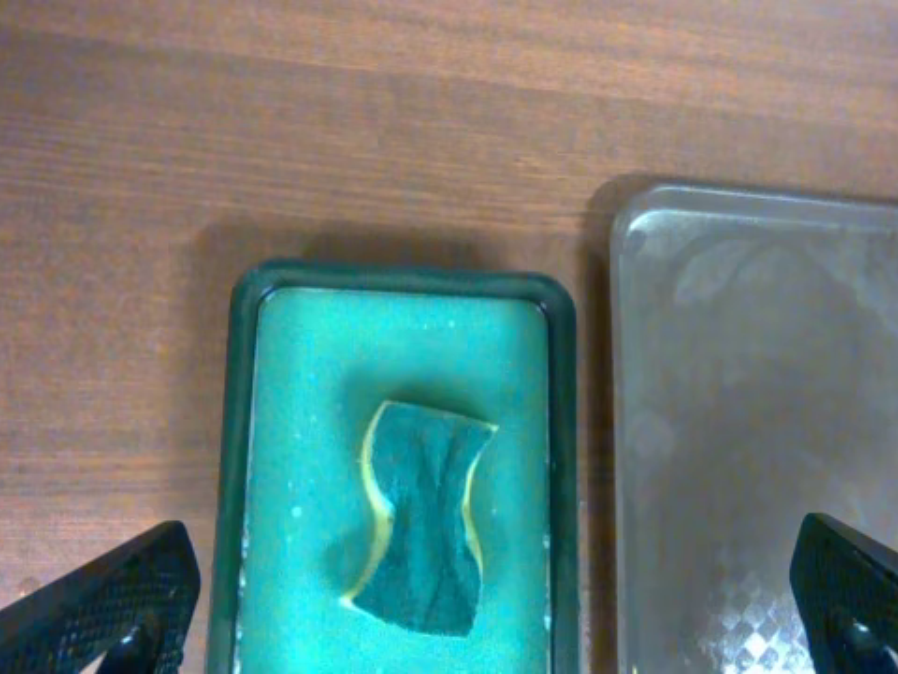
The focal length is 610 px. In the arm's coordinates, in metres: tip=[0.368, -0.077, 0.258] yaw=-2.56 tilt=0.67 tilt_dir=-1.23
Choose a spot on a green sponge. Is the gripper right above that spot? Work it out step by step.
Green sponge: at (416, 590)
Going straight down, the gripper lands at: (411, 485)
Offset right in the picture ≈ 0.005 m
Offset up in the picture ≈ -0.053 m
Picture right, in the arm's axes = (cos(yaw), sin(yaw)) = (cos(-2.56), sin(-2.56)) = (-0.836, -0.549)
Picture up, in the arm's axes = (-sin(yaw), cos(yaw)) = (0.549, -0.836)
Move = offset right × picture right + offset up × picture up = 0.005 × (-0.836, -0.549) + (-0.053) × (0.549, -0.836) = (-0.033, 0.042) m
New position = tip + move = (0.368, -0.077) + (-0.033, 0.042) = (0.335, -0.035) m
Distance to move = √((-0.033)² + 0.042²) = 0.053 m
Lined up (within 0.02 m)? 0.053 ≥ 0.02, so no
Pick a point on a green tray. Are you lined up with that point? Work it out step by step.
Green tray: at (279, 274)
Going straight down, the gripper lands at: (411, 485)
Offset right in the picture ≈ -0.078 m
Offset up in the picture ≈ 0.116 m
Picture right, in the arm's axes = (cos(yaw), sin(yaw)) = (cos(-2.56), sin(-2.56)) = (-0.836, -0.549)
Picture up, in the arm's axes = (-sin(yaw), cos(yaw)) = (0.549, -0.836)
Move = offset right × picture right + offset up × picture up = -0.078 × (-0.836, -0.549) + 0.116 × (0.549, -0.836) = (0.129, -0.054) m
New position = tip + move = (0.368, -0.077) + (0.129, -0.054) = (0.497, -0.131) m
Distance to move = √(0.129² + (-0.054)²) = 0.140 m
Lined up (within 0.02 m)? 0.140 ≥ 0.02, so no
